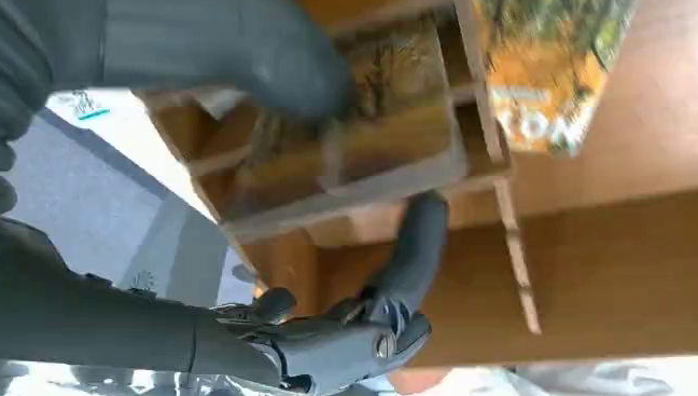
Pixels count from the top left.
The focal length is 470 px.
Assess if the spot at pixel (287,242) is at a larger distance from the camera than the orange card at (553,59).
yes
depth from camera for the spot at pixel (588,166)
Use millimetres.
about 183 mm
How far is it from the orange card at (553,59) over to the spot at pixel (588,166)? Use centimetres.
about 4.9 cm
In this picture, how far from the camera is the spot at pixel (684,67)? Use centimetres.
about 15.3 cm
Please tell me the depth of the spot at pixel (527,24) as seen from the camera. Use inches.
about 6.0 in
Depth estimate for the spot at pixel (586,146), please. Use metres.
about 0.177 m
